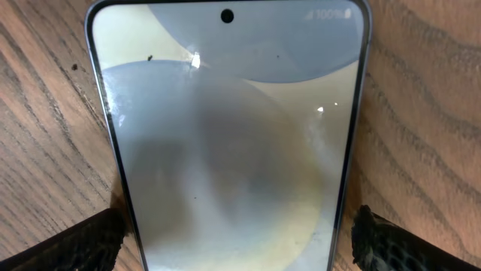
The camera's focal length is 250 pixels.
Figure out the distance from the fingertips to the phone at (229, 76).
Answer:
Roughly 0.056 m
